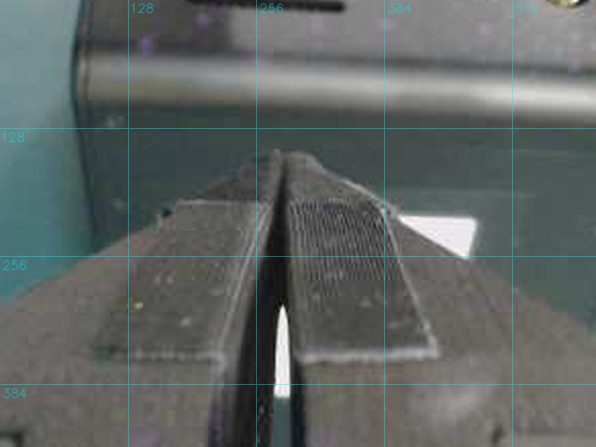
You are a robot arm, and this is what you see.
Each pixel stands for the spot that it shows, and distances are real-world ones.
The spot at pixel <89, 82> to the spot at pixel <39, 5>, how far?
That's roughly 259 mm.
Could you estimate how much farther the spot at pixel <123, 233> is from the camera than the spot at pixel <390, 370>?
By about 179 mm.
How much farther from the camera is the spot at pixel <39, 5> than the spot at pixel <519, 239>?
by 212 mm
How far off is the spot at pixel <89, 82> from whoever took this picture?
231 mm, roughly.
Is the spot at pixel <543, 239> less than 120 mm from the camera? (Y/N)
N.
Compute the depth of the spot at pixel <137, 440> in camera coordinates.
Depth: 81 mm.
